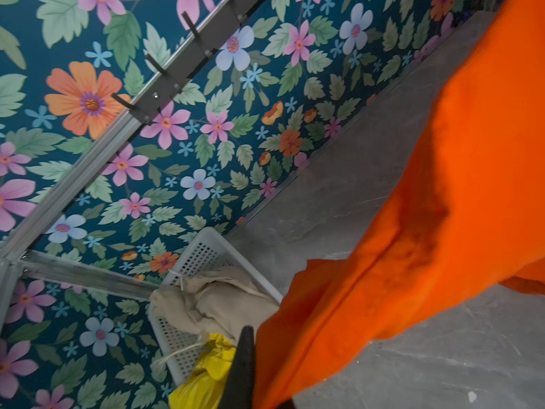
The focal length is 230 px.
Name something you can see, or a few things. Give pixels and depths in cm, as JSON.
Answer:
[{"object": "yellow shorts", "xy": [205, 377], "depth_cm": 42.7}, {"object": "white basket", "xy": [198, 255], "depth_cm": 61.1}, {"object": "beige shorts", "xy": [223, 305], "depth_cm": 44.1}]

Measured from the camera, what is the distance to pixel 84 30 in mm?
321

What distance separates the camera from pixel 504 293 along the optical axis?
0.38m

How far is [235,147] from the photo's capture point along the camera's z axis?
1.871ft

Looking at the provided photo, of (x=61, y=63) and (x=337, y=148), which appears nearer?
(x=61, y=63)

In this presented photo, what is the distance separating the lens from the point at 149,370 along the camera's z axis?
1.849 feet

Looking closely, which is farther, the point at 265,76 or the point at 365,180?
the point at 365,180

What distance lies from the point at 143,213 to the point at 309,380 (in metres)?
0.58

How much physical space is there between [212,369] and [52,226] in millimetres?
436

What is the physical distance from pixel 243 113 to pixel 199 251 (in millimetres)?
350

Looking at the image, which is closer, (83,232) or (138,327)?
(83,232)

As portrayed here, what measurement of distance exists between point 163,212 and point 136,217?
6.3 centimetres

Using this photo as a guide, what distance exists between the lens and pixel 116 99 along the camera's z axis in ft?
1.09

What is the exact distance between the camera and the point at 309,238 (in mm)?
572

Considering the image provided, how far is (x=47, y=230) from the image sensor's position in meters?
0.46

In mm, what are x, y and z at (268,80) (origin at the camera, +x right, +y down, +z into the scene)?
(-12, -255, 510)

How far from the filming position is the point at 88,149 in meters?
0.40

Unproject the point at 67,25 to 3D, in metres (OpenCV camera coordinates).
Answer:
(-0.290, -0.237, 0.310)
